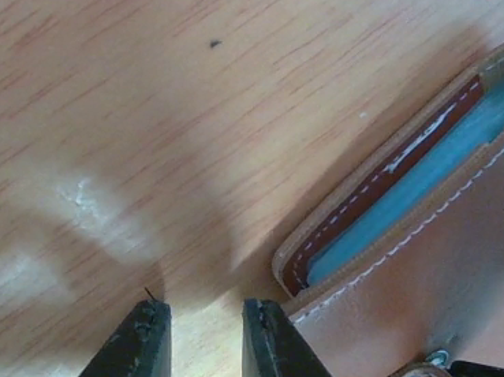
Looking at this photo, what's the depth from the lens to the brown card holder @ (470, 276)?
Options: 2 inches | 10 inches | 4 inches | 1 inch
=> 4 inches
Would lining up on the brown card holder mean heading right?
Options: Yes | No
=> Yes
